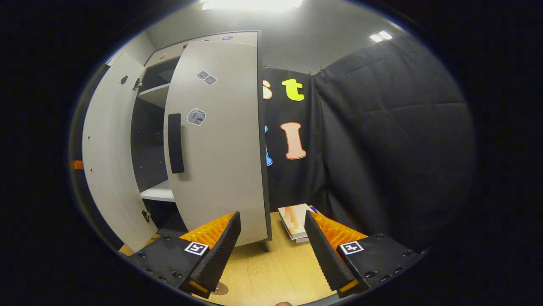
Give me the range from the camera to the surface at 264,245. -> 0.514 m
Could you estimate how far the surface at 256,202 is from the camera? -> 0.405 m
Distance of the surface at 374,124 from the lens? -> 0.634 m
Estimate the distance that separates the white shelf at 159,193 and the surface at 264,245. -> 0.542 m
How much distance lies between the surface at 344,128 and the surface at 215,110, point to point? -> 0.879 m
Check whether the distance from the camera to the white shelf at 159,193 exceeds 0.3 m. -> Yes
